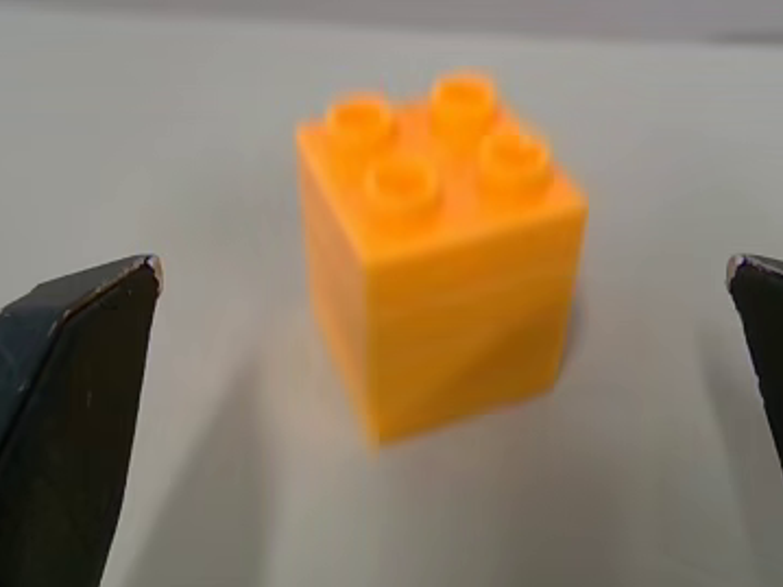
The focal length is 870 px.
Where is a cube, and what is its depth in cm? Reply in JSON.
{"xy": [441, 254], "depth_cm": 10.8}
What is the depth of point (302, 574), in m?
0.11
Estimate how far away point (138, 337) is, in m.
0.10
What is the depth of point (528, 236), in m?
0.11
